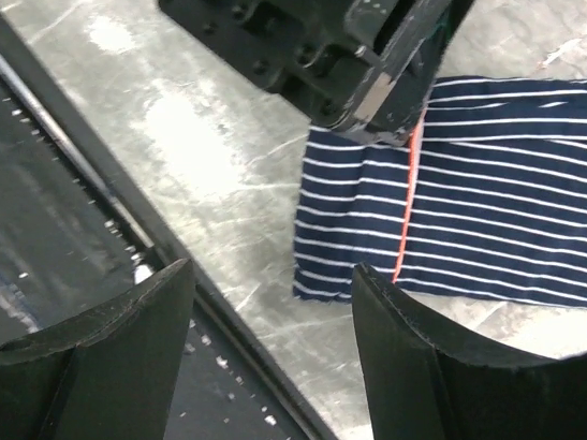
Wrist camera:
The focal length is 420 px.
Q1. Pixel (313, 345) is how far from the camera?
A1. Roughly 8.0 inches from the viewpoint.

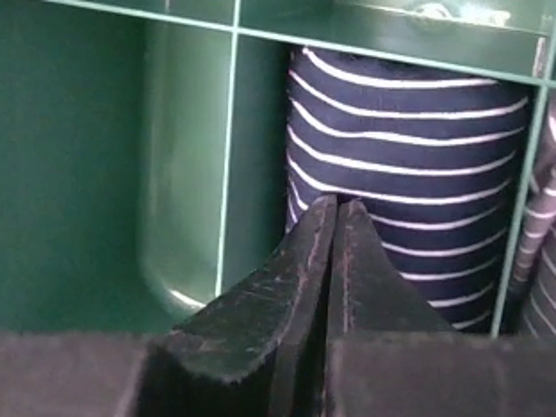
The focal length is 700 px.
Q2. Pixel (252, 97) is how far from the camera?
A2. Roughly 5.8 inches from the viewpoint.

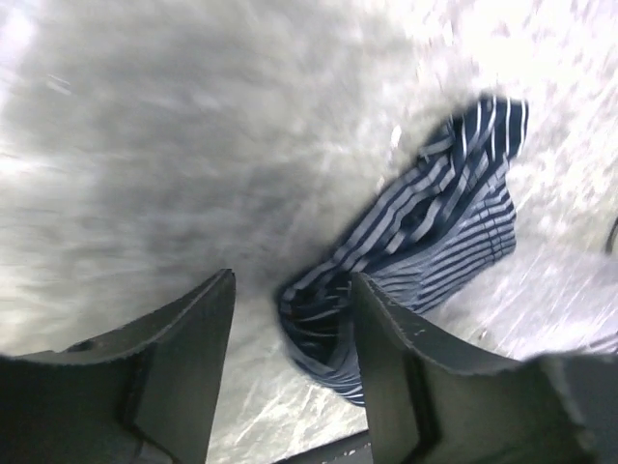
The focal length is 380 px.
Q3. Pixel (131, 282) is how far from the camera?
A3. Roughly 5.3 inches from the viewpoint.

